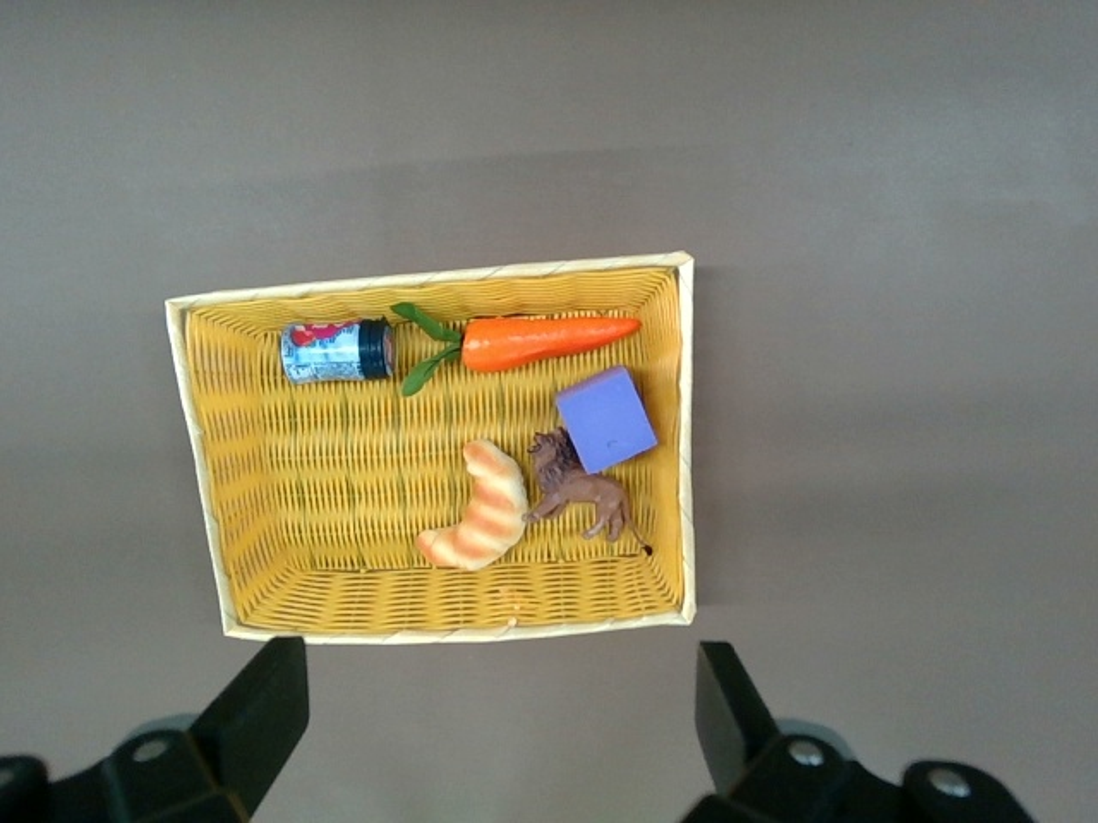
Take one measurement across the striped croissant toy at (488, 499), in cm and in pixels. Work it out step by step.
Actual span ~ 10.5 cm
Edges: (453, 566), (510, 459)
Span in the image = sqrt((510 - 453)**2 + (566 - 459)**2) = 121 px
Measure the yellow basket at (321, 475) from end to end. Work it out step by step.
Actual span ~ 38.1 cm
Edges: (198, 476), (689, 438)
Span in the image = sqrt((689 - 198)**2 + (476 - 438)**2) = 492 px
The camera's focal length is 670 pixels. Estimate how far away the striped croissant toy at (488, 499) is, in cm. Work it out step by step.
Distance = focal length * actual span / span in the image = 670 * 10.5 / 121 = 58.1 cm
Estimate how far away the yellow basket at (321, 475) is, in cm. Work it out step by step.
Distance = focal length * actual span / span in the image = 670 * 38.1 / 492 = 51.9 cm
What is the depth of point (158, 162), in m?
0.534
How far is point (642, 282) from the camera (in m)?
0.501
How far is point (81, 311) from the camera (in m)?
0.557
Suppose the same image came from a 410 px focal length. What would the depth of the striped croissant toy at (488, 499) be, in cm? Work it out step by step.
Distance = focal length * actual span / span in the image = 410 * 10.5 / 121 = 35.6 cm
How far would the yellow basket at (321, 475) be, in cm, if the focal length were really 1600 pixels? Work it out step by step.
Distance = focal length * actual span / span in the image = 1600 * 38.1 / 492 = 123.9 cm
